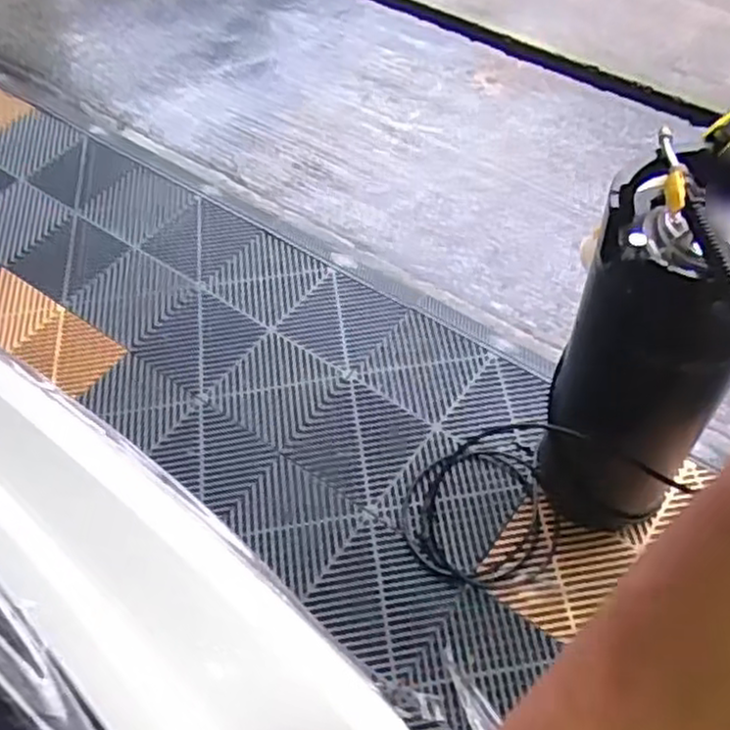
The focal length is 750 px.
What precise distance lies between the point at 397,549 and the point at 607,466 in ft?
1.178

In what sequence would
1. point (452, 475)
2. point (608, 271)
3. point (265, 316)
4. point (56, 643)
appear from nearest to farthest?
point (56, 643)
point (608, 271)
point (452, 475)
point (265, 316)

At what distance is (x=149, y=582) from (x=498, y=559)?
78.1 cm

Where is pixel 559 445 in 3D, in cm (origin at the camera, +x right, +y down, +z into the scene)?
(26.8, 11.0, 101.4)

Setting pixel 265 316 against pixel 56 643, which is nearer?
pixel 56 643

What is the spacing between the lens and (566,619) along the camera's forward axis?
1099 millimetres

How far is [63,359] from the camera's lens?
145.8 centimetres

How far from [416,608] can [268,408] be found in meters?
0.443

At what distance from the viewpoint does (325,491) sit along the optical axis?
49.44 inches

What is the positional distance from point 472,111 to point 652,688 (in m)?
1.767

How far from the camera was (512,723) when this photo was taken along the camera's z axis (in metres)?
0.333

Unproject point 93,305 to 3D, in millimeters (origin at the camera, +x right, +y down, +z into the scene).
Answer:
(-544, -121, 1543)

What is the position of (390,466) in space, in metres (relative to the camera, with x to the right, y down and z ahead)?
(0.045, 0.172, 1.270)

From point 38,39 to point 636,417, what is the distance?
2167 mm

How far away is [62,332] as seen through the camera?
1.509 m

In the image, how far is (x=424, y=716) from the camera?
1051mm

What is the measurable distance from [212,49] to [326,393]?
54.32 inches

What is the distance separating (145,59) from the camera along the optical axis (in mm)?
2214

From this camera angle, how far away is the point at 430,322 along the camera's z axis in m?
1.435

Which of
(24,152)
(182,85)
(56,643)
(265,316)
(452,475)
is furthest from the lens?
(182,85)

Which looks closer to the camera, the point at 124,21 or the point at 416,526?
the point at 416,526

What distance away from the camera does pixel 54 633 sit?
44.4cm

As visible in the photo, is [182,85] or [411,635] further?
[182,85]
